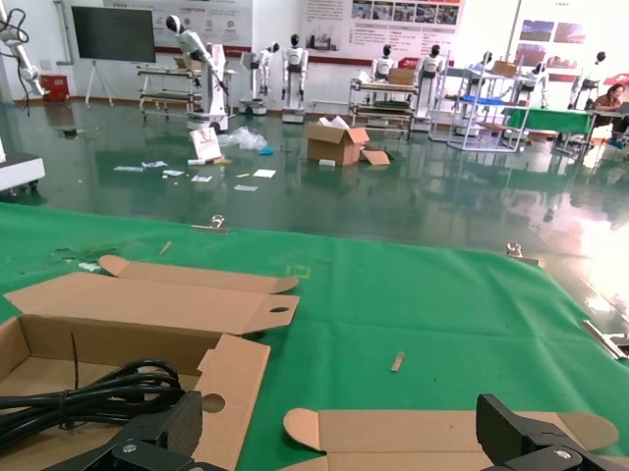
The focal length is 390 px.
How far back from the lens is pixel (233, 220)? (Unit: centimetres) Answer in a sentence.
The z-distance from the camera to pixel (233, 220) is 276.5 centimetres.

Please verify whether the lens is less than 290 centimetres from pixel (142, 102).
Nope

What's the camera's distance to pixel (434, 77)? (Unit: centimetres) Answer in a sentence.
Relative to the camera, pixel (434, 77) sits at a depth of 547.5 centimetres.

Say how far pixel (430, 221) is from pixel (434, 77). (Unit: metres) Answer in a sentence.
Going straight from pixel (430, 221) to pixel (434, 77) covers 3.375 metres.

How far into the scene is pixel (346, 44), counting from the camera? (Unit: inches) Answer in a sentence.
Seen from the camera, pixel (346, 44) lies at a depth of 226.0 inches.

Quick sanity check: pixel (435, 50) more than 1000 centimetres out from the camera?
Nope

